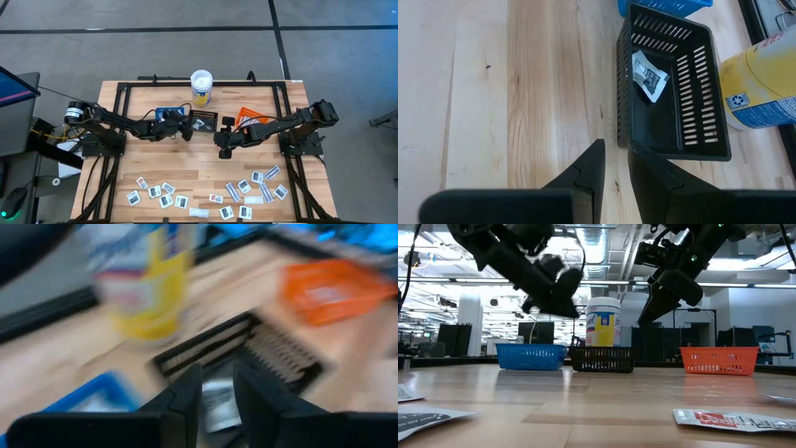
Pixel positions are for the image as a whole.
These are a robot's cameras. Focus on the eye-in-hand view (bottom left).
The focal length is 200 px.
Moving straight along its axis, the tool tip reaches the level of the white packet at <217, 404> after 3.5 in.
